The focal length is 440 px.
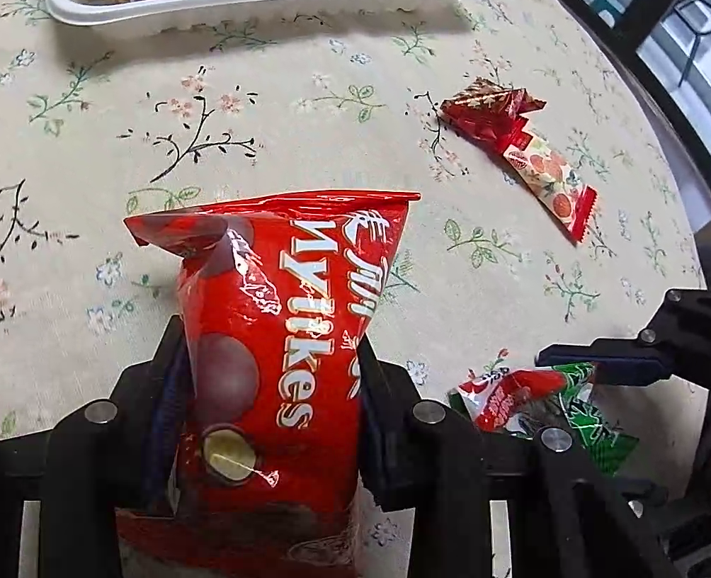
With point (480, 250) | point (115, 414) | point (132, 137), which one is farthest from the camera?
point (480, 250)

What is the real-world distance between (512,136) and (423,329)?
4.66 inches

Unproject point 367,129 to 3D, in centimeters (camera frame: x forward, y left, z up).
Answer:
(18.7, -0.7, 7.0)

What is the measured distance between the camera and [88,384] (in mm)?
109

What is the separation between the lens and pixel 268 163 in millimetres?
162

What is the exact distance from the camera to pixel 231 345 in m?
0.083

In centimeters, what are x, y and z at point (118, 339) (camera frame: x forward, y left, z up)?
(11.8, 7.0, -1.7)

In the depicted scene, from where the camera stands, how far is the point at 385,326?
153 mm

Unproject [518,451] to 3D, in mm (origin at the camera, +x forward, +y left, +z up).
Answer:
(80, -34, -33)

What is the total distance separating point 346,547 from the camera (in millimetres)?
89

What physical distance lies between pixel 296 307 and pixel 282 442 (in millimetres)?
28

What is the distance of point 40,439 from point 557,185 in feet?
0.753

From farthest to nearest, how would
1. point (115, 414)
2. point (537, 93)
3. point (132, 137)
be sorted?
1. point (537, 93)
2. point (132, 137)
3. point (115, 414)

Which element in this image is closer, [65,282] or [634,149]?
[65,282]

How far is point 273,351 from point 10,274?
0.097 m

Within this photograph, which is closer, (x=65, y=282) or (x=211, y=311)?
(x=211, y=311)

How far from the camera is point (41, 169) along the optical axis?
123 mm

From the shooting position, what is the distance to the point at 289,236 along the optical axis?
0.091 m

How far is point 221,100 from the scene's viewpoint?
165 mm

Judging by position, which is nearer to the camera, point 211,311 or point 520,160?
point 211,311

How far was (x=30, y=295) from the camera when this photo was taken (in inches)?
4.29

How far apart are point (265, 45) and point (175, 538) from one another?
206mm

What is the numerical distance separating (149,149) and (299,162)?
59 millimetres
